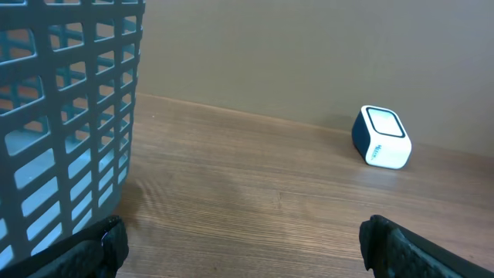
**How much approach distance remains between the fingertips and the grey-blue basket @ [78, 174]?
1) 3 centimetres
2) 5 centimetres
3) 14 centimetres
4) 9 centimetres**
4

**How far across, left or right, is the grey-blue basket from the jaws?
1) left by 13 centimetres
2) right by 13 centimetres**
1

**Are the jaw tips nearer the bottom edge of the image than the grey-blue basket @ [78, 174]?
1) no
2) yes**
2

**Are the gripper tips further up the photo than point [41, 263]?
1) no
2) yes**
2

